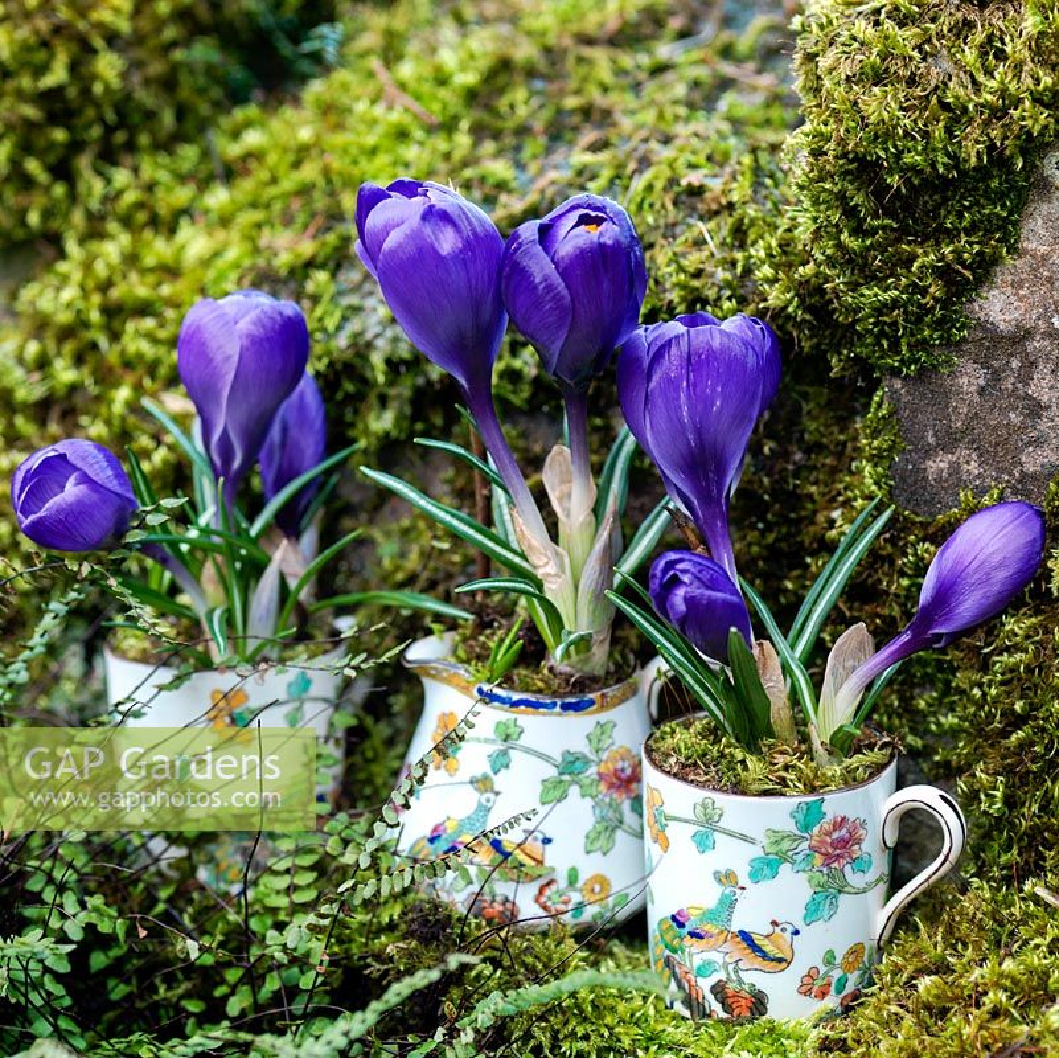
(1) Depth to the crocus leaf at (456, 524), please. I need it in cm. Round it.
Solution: about 45 centimeters
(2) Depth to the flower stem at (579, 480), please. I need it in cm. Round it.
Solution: about 44 centimeters
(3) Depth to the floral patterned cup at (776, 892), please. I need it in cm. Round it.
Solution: about 40 centimeters
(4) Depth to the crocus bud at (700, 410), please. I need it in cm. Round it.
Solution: about 40 centimeters
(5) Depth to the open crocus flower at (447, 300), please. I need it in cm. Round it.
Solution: about 41 centimeters
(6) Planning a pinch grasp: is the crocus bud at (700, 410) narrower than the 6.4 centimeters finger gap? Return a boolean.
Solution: true
